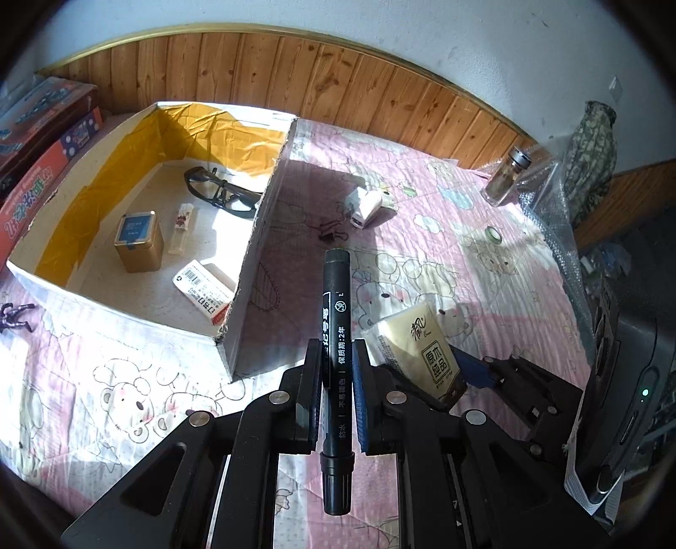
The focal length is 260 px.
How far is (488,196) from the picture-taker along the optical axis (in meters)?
0.62

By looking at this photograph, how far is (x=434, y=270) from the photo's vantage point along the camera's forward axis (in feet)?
1.25

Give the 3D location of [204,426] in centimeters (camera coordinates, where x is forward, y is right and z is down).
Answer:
(6.0, -3.8, 4.3)

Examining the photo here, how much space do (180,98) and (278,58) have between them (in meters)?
0.27

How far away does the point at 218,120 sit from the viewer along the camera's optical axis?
28.9cm

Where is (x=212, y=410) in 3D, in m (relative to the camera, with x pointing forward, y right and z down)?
(0.195, -0.112, 0.120)

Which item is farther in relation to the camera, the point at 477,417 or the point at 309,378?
the point at 309,378

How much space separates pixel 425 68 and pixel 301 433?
2.371ft

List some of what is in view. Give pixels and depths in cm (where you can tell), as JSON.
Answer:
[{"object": "gold tin", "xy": [140, 241], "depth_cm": 20.7}, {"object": "labelled packet", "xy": [205, 292], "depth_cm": 24.0}, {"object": "open cardboard box", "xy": [258, 220]}, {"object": "small tube", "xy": [182, 228], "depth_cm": 27.9}, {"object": "black marker", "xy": [335, 321], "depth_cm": 10.9}, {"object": "binder clip", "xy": [332, 232], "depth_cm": 35.2}]

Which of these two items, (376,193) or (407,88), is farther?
(407,88)

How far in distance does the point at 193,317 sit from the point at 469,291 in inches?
15.41

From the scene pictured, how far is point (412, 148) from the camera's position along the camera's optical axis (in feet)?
2.16

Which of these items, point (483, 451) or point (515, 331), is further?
point (515, 331)

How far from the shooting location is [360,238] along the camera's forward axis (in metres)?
0.37

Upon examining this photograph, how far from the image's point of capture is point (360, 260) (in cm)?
34.6

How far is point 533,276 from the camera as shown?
1.588 feet

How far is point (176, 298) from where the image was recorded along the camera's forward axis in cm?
24.0

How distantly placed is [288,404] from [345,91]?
66.3 cm
